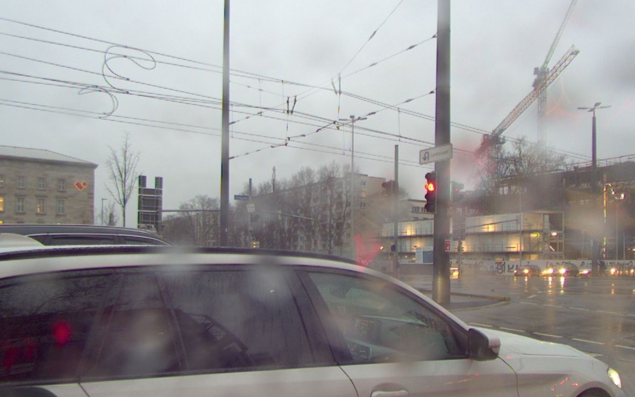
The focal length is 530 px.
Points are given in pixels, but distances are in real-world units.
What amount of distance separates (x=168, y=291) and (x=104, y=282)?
0.84 ft

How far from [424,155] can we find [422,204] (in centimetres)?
131

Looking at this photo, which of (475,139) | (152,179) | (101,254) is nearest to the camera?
(101,254)

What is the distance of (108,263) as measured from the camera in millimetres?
1950

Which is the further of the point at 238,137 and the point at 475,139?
the point at 238,137

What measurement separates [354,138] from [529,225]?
6629 cm

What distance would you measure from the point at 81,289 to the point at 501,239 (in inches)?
3227

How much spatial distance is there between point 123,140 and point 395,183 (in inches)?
466

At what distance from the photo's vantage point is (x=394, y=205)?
54.3 feet

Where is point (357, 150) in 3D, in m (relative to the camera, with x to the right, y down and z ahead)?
(1.13, -1.31, 15.53)

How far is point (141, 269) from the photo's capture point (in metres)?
2.03

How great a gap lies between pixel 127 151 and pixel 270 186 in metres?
6.27

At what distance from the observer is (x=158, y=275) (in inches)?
81.2

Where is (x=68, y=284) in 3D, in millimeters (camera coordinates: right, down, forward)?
(-929, 306, 1899)

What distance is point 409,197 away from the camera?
15321 mm

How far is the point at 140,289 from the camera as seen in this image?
2.02 m

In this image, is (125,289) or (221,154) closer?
(125,289)

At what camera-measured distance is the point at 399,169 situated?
51.1 feet

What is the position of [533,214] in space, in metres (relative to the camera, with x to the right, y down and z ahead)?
(30.99, 2.31, 78.89)

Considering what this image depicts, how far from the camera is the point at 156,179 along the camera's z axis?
1656 inches

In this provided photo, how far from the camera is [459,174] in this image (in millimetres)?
14935

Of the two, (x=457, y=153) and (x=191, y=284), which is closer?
(x=191, y=284)

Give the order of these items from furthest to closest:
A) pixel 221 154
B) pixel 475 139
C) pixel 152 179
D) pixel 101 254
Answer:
pixel 152 179
pixel 221 154
pixel 475 139
pixel 101 254
